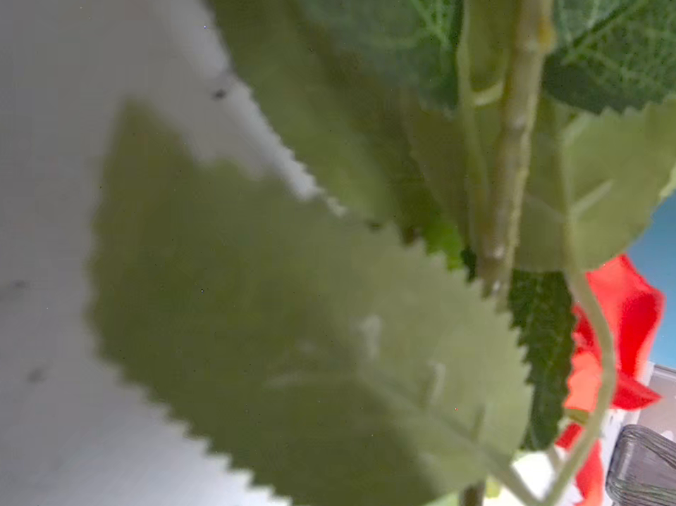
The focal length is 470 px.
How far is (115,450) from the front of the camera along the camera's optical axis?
85 millimetres

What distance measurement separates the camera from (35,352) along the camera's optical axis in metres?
0.074

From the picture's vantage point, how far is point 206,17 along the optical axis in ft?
0.262

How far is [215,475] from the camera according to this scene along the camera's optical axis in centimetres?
10.0

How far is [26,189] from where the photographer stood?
7.0cm

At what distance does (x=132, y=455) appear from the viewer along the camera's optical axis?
0.087 m

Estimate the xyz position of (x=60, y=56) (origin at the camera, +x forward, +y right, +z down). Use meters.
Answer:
(0.069, -0.031, -0.021)

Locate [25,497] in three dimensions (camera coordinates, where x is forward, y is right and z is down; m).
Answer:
(0.077, -0.042, 0.033)

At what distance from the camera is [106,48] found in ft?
0.237

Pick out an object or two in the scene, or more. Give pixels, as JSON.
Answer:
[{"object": "leaf-screened flower stem", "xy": [511, 179]}]

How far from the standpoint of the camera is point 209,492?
0.327ft
